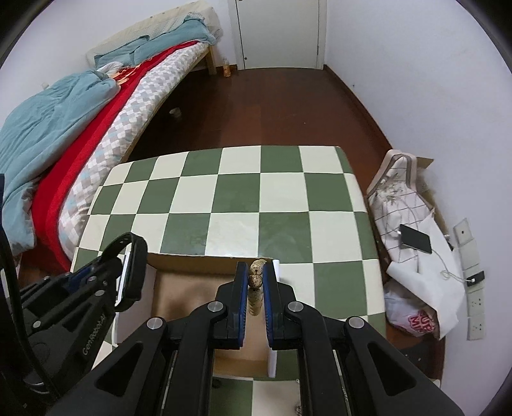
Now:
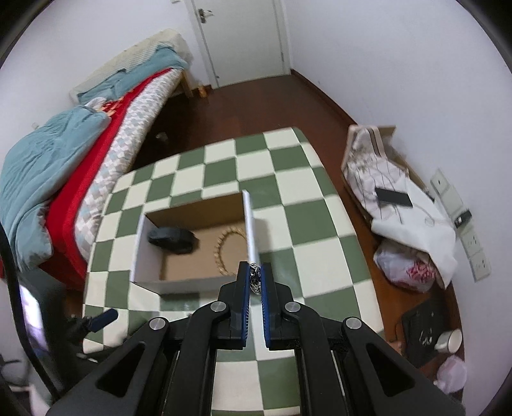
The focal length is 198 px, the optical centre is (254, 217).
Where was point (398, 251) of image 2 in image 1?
[406, 295]
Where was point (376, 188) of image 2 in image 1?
[401, 225]
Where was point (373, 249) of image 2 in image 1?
hidden
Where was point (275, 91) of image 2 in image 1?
[305, 84]
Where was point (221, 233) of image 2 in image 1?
hidden
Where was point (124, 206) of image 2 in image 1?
[113, 210]
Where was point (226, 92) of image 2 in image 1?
[252, 75]
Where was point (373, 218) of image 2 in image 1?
[391, 259]
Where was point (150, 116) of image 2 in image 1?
[164, 91]
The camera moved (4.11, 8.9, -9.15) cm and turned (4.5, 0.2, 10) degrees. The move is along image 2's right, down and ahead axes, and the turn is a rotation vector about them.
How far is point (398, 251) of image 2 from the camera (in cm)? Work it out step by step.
Same point in image 1: (406, 295)
Lens distortion: too large to triangulate
Estimated depth ≈ 54.8 cm
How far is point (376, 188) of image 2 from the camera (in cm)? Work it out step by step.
Same point in image 1: (401, 225)
Lens distortion: too large to triangulate
Estimated depth ≈ 60.2 cm
